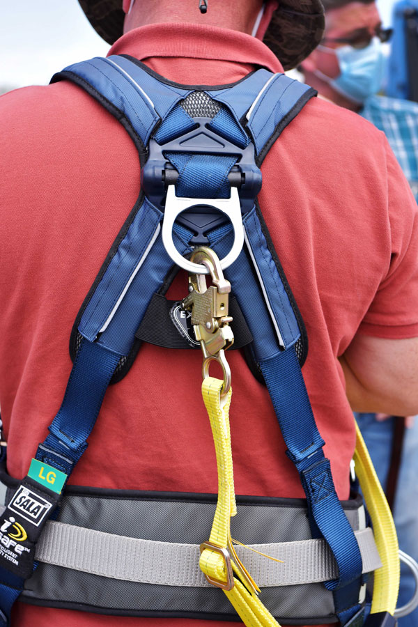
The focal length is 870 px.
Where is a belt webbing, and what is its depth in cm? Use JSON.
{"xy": [187, 558], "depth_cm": 78.5}
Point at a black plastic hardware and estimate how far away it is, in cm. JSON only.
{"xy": [200, 145], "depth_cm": 75.1}
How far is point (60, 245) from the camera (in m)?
0.766
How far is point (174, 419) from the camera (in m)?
0.796
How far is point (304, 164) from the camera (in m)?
0.794
